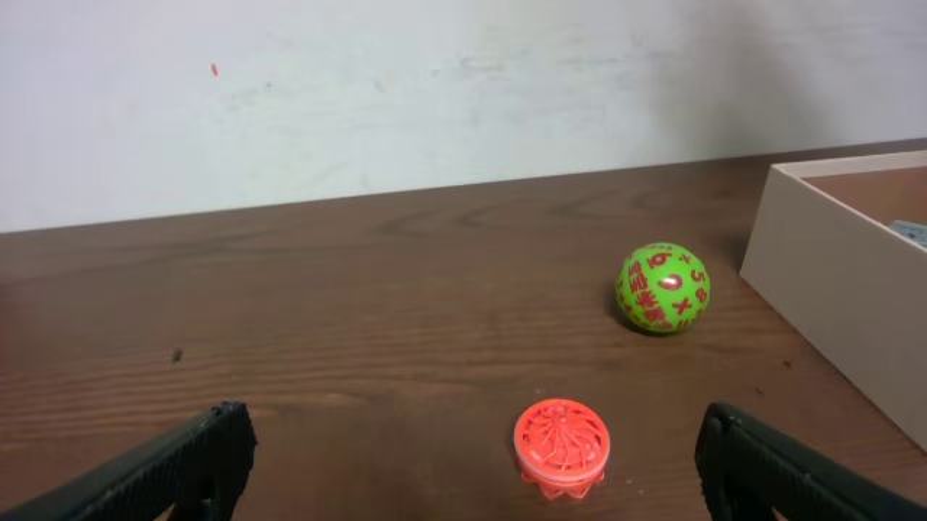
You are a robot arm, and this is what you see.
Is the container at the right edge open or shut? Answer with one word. Open
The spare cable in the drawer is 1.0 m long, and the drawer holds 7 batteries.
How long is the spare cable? 1.0 m
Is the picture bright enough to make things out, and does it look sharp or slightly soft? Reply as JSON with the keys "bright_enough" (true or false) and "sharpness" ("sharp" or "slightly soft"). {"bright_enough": true, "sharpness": "slightly soft"}
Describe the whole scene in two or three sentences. A brown wood-grain surface sits in front of a pale, scuffed wall. On it are a green ball with red markings, a round red object with a patterned top and a scalloped lower edge, and part of a light-coloured box on the right. Two dark gripper fingers reach in from the bottom corners.
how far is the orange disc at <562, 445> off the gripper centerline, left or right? Right: 53 mm.
